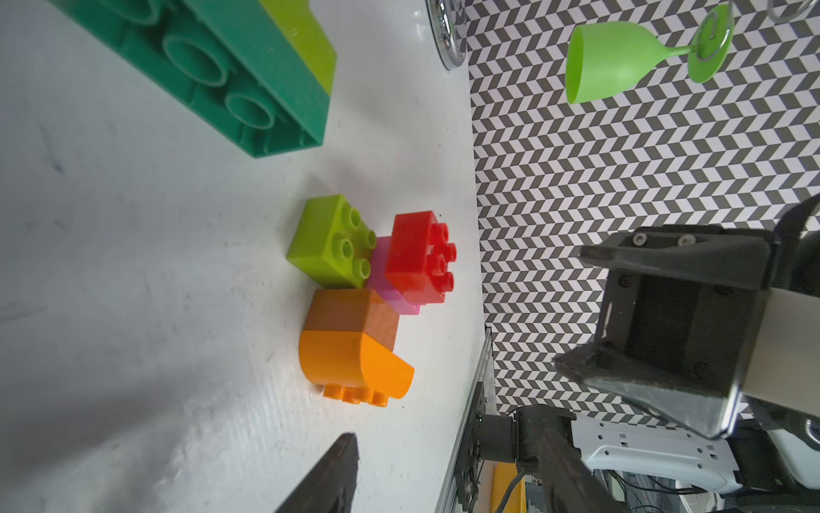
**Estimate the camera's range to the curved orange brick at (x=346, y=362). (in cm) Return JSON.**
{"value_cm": 12.6}

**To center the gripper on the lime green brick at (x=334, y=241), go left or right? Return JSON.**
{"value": "left"}

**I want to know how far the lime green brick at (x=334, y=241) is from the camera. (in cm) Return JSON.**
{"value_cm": 12.7}

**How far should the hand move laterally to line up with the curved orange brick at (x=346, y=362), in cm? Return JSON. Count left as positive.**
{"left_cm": 3.9}

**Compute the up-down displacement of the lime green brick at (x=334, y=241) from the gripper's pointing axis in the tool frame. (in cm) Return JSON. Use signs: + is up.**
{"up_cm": 4.3}

